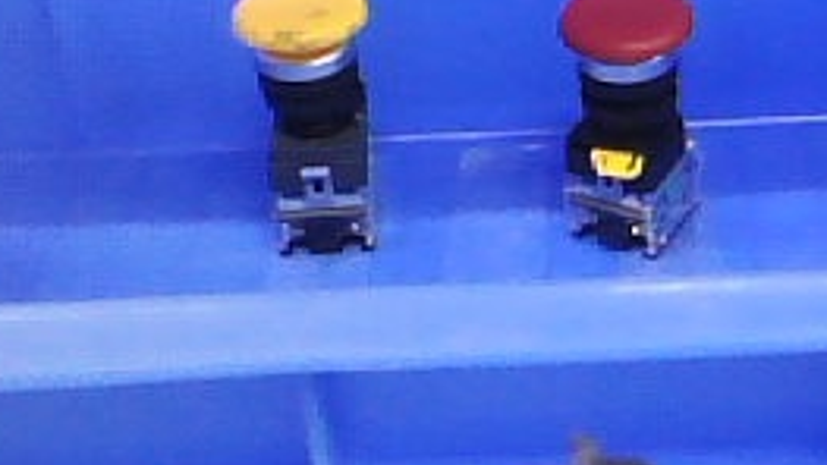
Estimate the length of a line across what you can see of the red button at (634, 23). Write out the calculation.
Actual size ≈ 3.7 cm
Endpoints: (561, 23), (693, 23)
Size in the image = 693 - 561 = 132 px
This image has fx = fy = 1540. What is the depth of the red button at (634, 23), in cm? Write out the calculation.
Distance from the camera = focal length * actual size / size in the image = 1540 * 3.7 / 132 = 43.2 cm
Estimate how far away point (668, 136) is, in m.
0.451
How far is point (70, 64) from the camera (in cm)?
50.6
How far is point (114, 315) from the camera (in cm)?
18.2
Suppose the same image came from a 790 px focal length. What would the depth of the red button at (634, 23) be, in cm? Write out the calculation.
Distance from the camera = focal length * actual size / size in the image = 790 * 3.7 / 132 = 22.1 cm
